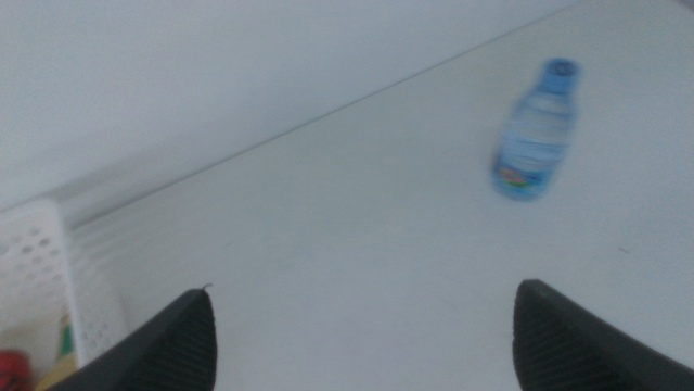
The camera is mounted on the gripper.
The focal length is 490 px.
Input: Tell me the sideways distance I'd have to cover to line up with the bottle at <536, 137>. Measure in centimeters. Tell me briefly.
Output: Something like 16.8 cm to the right.
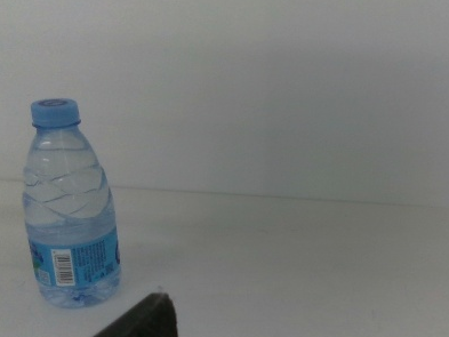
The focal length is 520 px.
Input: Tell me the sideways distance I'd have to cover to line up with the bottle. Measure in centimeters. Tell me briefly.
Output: Something like 18.9 cm to the left.
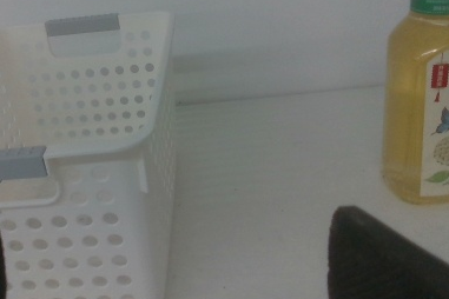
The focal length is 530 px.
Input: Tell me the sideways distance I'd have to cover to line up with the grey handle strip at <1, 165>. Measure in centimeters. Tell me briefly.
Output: Something like 7.8 cm to the left.
